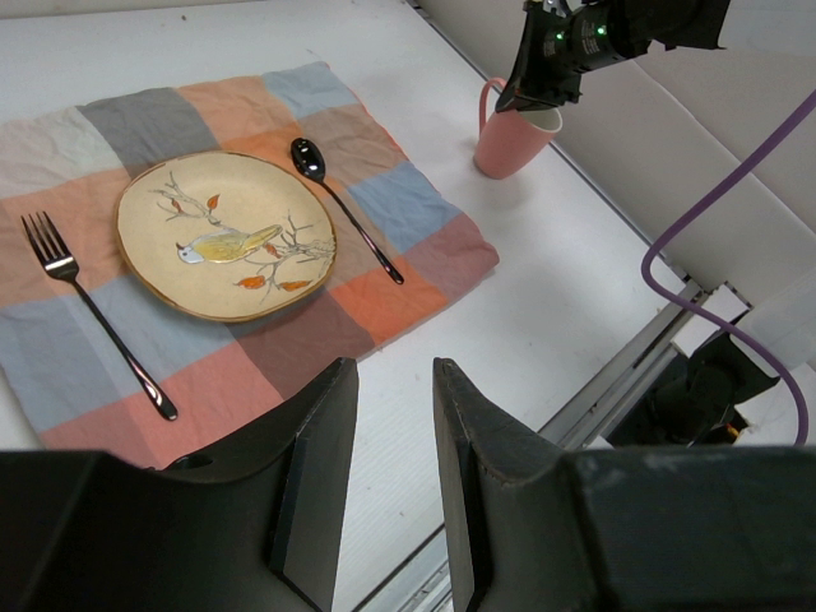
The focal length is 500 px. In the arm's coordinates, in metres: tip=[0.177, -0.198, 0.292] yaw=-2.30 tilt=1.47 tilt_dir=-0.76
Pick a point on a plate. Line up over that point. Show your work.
Plate: at (222, 232)
Where the gripper would land: (281, 530)
Gap right in the picture ≈ -0.094 m
Gap up in the picture ≈ 0.261 m
Picture right, in the arm's axes = (cos(yaw), sin(yaw)) = (cos(-2.30), sin(-2.30)) = (-0.666, -0.746)
Picture up, in the arm's axes = (-sin(yaw), cos(yaw)) = (0.746, -0.666)
Move = gap right * picture right + gap up * picture up = -0.094 * (-0.666, -0.746) + 0.261 * (0.746, -0.666) = (0.257, -0.104) m
Goal = tip + move = (0.177, -0.198) + (0.257, -0.104) = (0.434, -0.302) m
Distance to move = sqrt(0.257^2 + (-0.104)^2) = 0.277 m
Lined up to begin with (within 0.02 m)? 0.277 >= 0.02, so no
